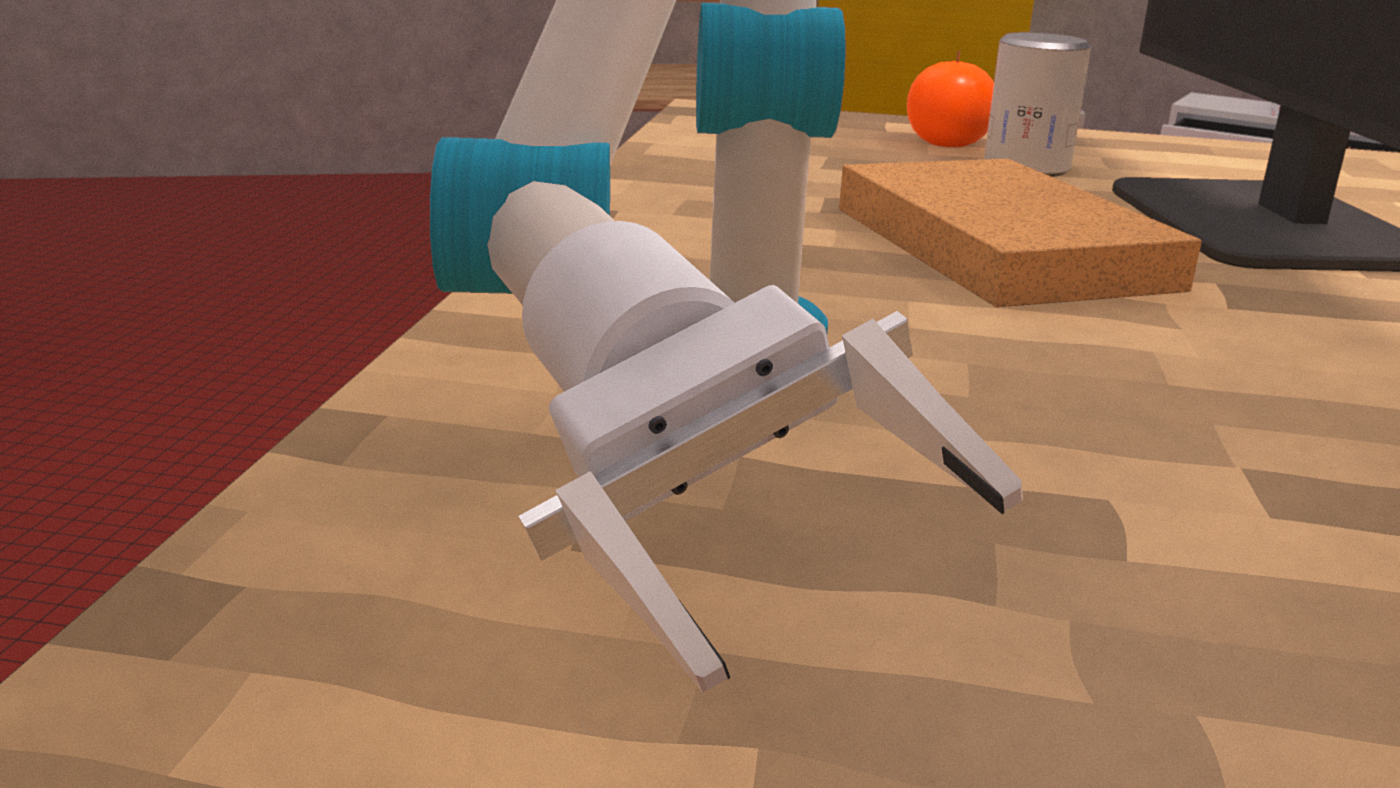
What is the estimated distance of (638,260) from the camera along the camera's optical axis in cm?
36.7

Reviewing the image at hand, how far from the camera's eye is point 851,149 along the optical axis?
1113 millimetres

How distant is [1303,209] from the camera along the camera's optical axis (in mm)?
891

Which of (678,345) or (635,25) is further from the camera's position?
(635,25)

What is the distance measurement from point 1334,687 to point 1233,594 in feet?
0.180

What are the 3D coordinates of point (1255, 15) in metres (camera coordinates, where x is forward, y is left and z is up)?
(0.933, -0.421, 0.287)

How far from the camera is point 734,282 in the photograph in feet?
1.884

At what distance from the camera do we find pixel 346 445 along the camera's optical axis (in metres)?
0.524

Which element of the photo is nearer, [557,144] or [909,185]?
[557,144]

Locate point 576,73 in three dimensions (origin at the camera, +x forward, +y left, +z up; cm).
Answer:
(45.7, 4.6, 11.9)

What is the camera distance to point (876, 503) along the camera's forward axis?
1.626 feet

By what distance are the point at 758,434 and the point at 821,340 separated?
0.032m

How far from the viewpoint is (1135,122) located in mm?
4171

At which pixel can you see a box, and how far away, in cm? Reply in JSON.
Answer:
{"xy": [1017, 232], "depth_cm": 75.1}

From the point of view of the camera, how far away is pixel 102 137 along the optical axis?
3436 mm

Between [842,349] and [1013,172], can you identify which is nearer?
[842,349]

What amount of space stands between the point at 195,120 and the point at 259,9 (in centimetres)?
36.5

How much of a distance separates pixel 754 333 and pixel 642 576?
8.4 centimetres
